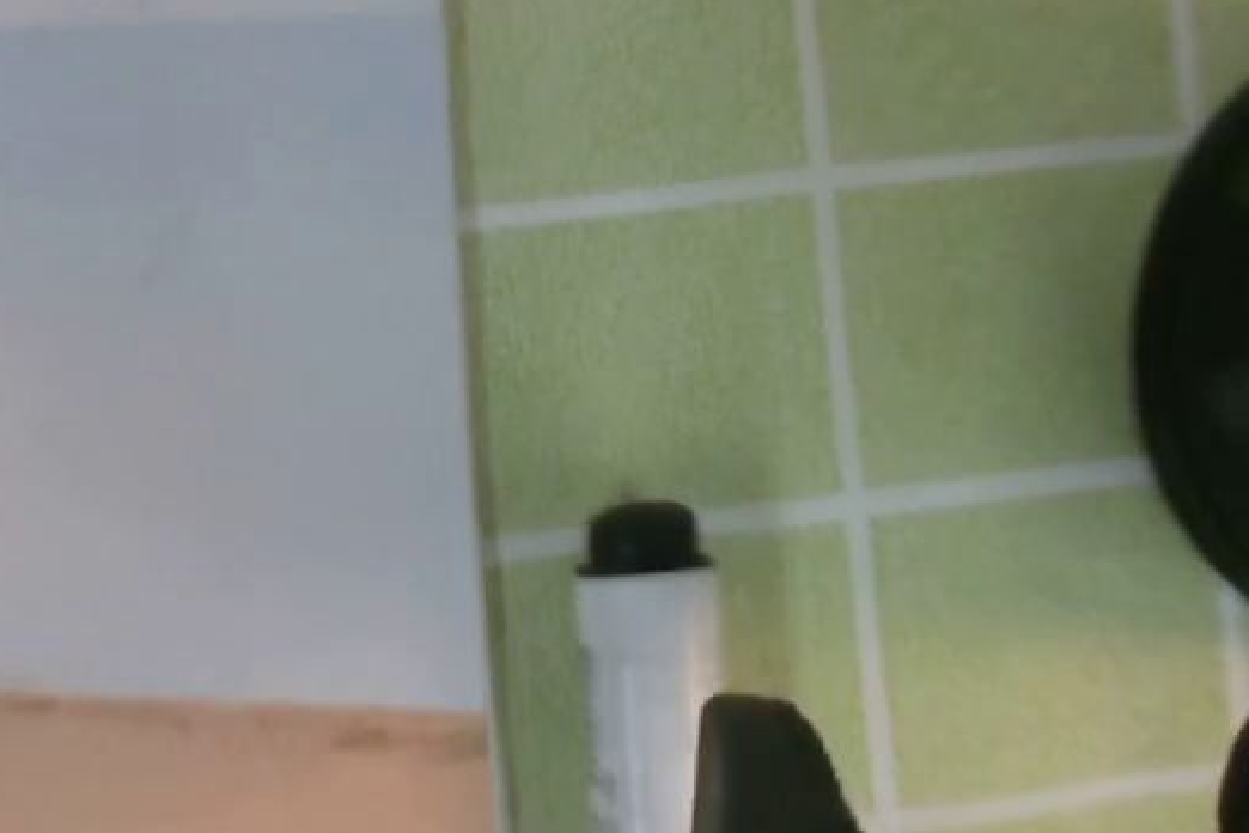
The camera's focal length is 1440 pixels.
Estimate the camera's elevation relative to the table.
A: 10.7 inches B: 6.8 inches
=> B
